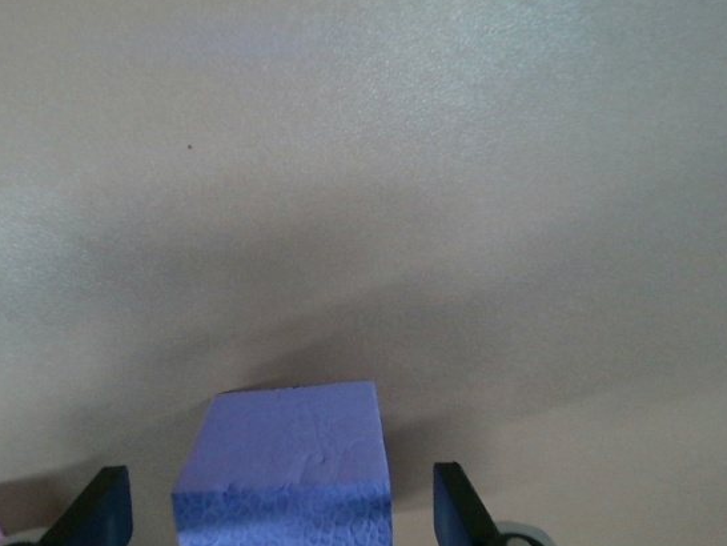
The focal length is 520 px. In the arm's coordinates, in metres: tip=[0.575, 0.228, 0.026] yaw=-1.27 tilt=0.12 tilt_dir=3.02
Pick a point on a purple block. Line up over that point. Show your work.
Purple block: pixel (285, 488)
Where the gripper would land: (283, 470)
Error right in the image ≈ 0.004 m
Error up in the image ≈ 0.016 m (measured parallel to the ground, though from here the point appears below the landing spot)
Image right, in the arm's axes = (cos(yaw), sin(yaw)) = (cos(-1.27), sin(-1.27)) = (0.296, -0.955)
Image up, in the arm's axes = (-sin(yaw), cos(yaw)) = (0.955, 0.296)
Move = error right · image right + error up · image up = 0.004 · (0.296, -0.955) + 0.016 · (0.955, 0.296) = (0.016, 0.001) m
Goal = tip + move = (0.575, 0.228) + (0.016, 0.001) = (0.591, 0.229) m
Length of the move = √(0.016² + 0.001²) = 0.016 m
Already lined up (within 0.02 m)? 0.016 < 0.02, so yes
